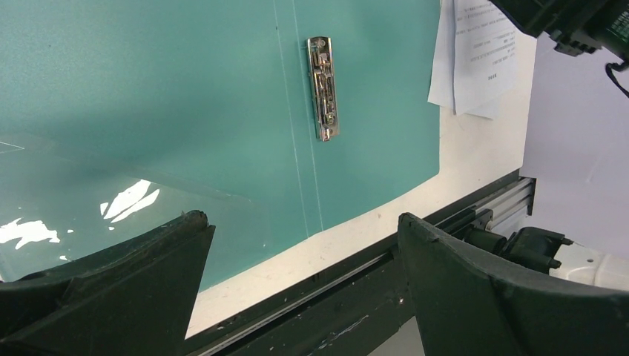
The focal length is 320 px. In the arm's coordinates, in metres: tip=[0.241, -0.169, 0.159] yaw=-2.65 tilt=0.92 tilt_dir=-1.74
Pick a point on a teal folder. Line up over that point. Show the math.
Teal folder: at (156, 87)
Where the gripper would land: (195, 173)
Error right in the image ≈ -0.025 m
Error up in the image ≈ 0.067 m
Image right, in the arm's axes = (cos(yaw), sin(yaw)) = (cos(-2.65), sin(-2.65)) = (-0.882, -0.472)
Image up, in the arm's axes = (-sin(yaw), cos(yaw)) = (0.472, -0.882)
Move = error right * image right + error up * image up = -0.025 * (-0.882, -0.472) + 0.067 * (0.472, -0.882) = (0.054, -0.047) m
Target = tip + move = (0.241, -0.169) + (0.054, -0.047) = (0.295, -0.216) m
Length of the move = sqrt(0.054^2 + (-0.047)^2) = 0.072 m
Already lined up (within 0.02 m)? 0.072 >= 0.02, so no
